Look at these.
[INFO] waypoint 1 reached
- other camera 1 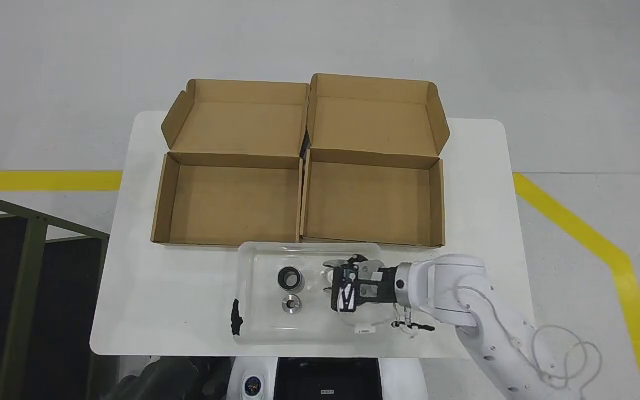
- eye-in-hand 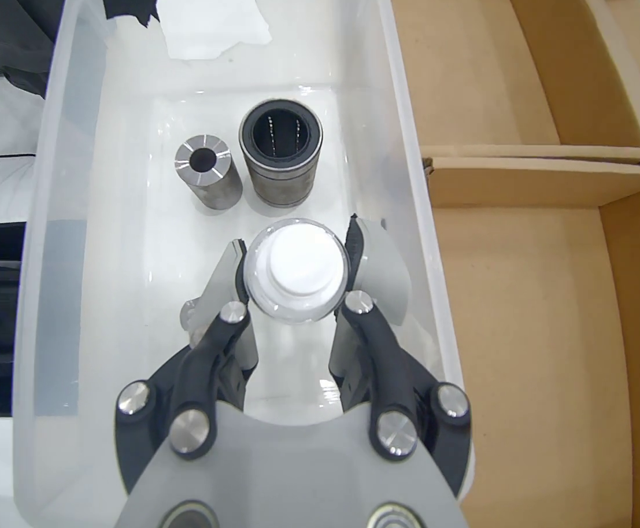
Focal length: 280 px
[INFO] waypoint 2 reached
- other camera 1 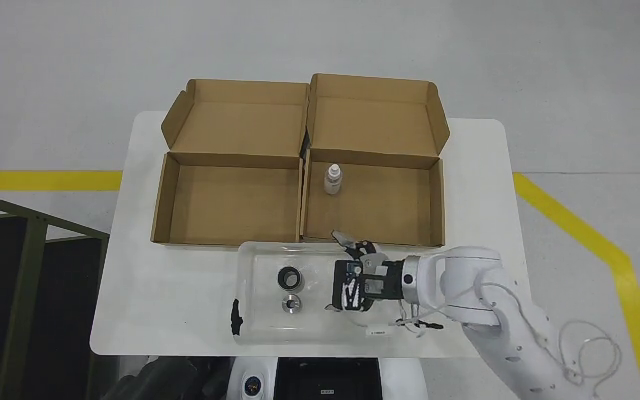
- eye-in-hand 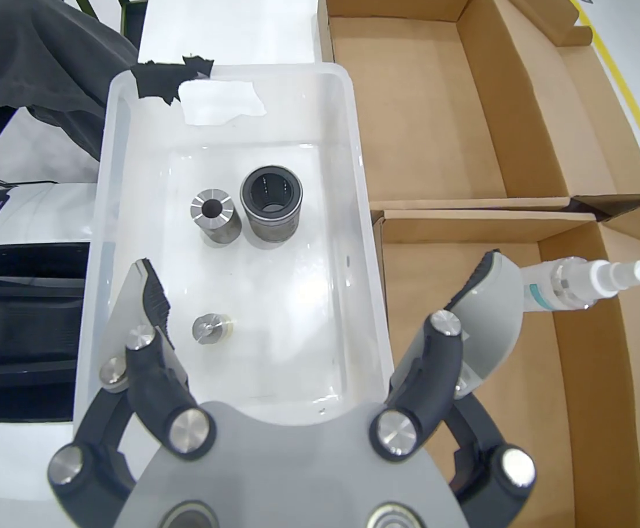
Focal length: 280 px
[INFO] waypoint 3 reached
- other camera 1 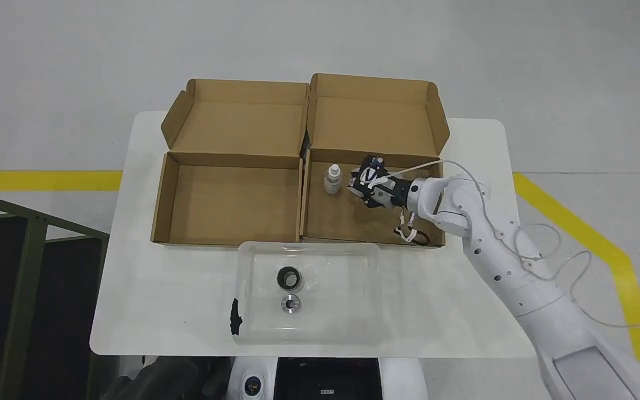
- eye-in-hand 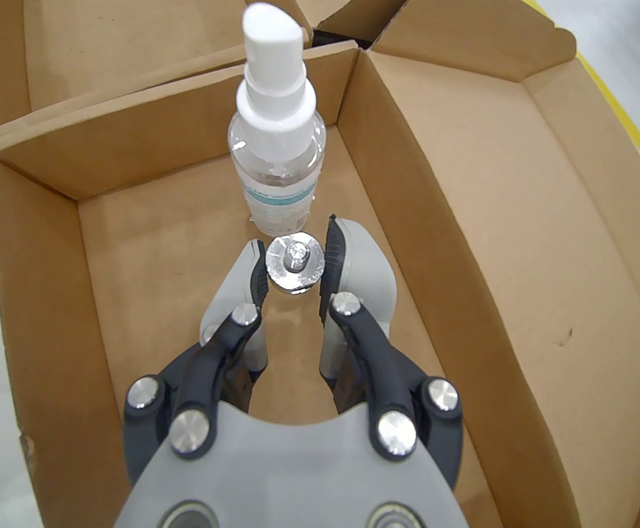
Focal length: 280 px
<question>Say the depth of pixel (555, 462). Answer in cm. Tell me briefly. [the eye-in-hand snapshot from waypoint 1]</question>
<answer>The depth of pixel (555, 462) is 21.9 cm.</answer>
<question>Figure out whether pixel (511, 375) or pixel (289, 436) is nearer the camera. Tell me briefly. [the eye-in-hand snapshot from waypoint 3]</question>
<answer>Checking pixel (289, 436) against pixel (511, 375), the one with less depth is pixel (289, 436).</answer>
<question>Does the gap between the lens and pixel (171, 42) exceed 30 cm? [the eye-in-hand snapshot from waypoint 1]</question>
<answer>no</answer>
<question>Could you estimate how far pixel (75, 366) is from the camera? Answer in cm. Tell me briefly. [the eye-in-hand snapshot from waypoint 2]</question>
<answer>Pixel (75, 366) lies at roughly 51.2 cm from the camera.</answer>
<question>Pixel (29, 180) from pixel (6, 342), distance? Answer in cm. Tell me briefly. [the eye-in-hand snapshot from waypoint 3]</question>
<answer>Measured in 3D, the distance from pixel (29, 180) to pixel (6, 342) is 9.8 cm.</answer>
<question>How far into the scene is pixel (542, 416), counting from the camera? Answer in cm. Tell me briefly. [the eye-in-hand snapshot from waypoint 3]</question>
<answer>Pixel (542, 416) sits 12.7 cm from the camera.</answer>
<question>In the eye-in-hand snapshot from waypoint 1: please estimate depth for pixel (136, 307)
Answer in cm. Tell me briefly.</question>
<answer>The camera sees pixel (136, 307) at a depth of 20.6 cm.</answer>
